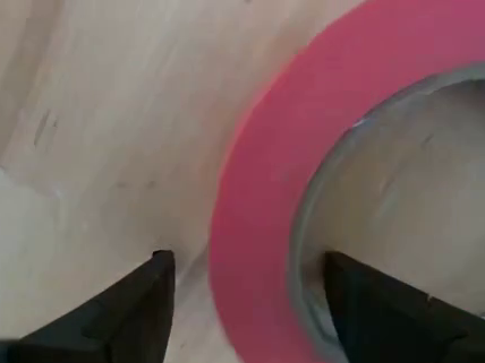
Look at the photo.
Measure how far the red-pink tape roll is from the gripper's fingertips. Spell it out.
Seventy millimetres
